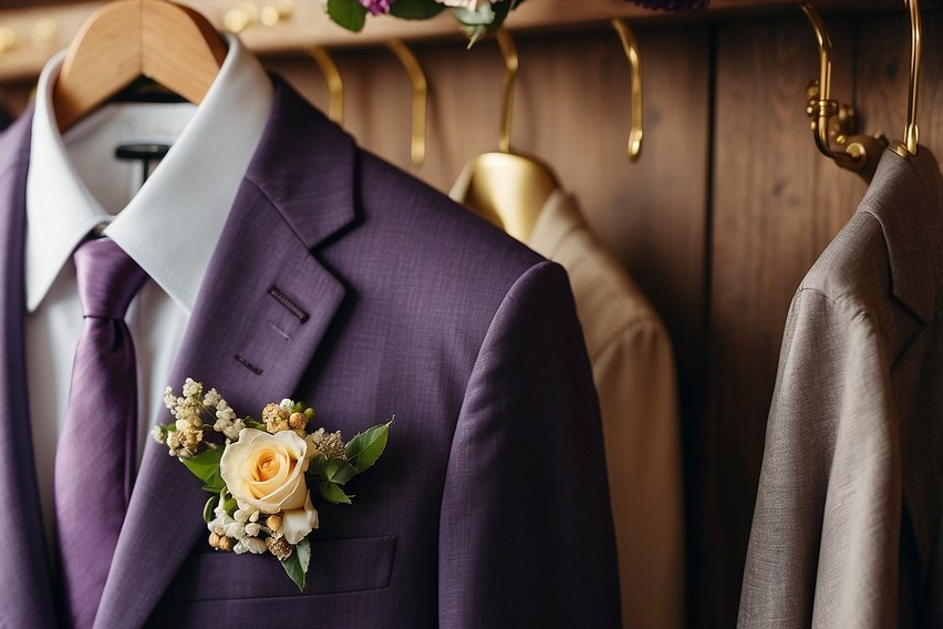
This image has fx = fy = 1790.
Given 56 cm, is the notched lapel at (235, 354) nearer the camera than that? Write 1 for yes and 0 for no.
0
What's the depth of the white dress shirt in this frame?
Approx. 106.7 cm
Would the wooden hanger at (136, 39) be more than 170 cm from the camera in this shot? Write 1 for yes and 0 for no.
0
